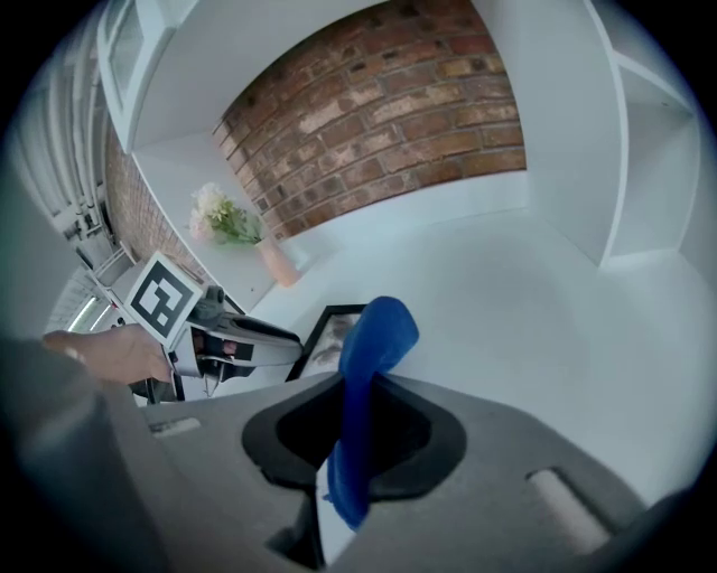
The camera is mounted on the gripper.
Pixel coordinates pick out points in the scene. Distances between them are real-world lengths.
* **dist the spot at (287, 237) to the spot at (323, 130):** 0.380 m
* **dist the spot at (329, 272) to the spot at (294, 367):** 0.224 m
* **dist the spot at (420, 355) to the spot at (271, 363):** 0.161 m
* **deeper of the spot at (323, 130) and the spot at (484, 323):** the spot at (323, 130)
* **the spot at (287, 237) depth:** 0.592 m
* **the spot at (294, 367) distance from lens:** 0.196 m
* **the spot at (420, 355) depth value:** 0.158 m
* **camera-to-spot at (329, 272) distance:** 0.375 m
